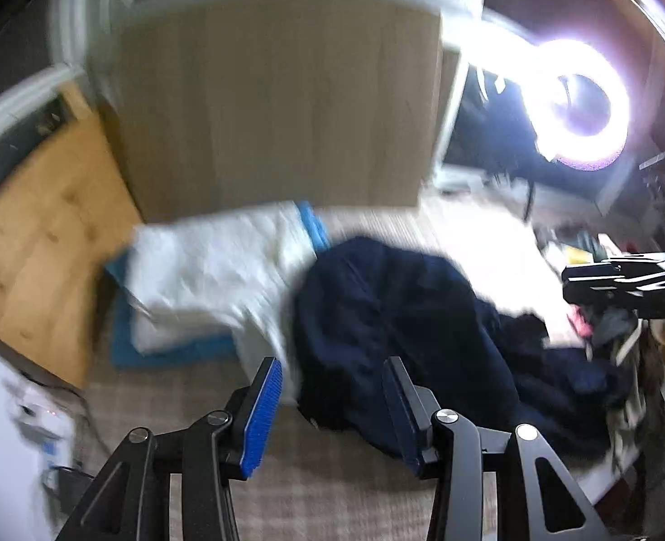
Q: Estimate the distance from the camera to the checked carpet at 328,504. Say it as you would aloud.
A: twenty-one centimetres
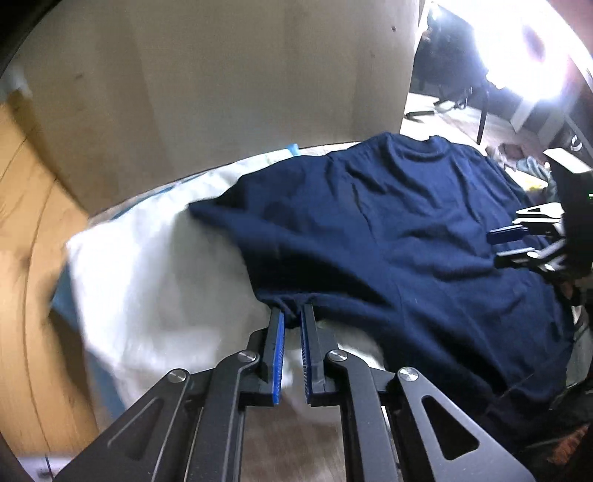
Q: Estimate the distance from the camera to the dark blue T-shirt at 389,230. Say it as you would aloud.
A: twenty-three centimetres
